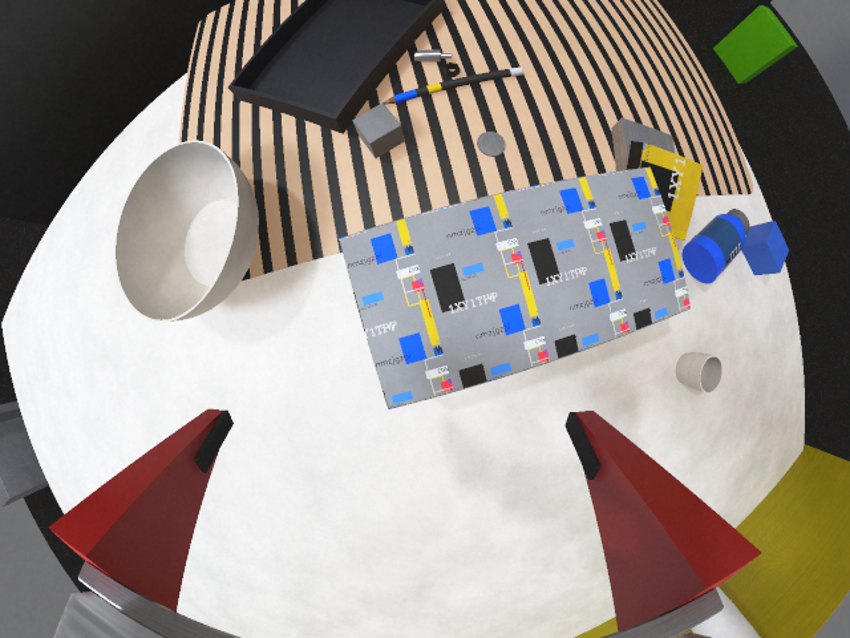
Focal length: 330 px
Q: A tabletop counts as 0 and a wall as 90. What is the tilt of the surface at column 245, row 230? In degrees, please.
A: 86 deg.
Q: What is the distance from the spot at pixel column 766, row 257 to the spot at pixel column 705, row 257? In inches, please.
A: 4.5 in.
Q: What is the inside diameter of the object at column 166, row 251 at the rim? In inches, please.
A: 5.3 in.
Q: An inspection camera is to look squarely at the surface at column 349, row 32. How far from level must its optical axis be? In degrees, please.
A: 90 deg.
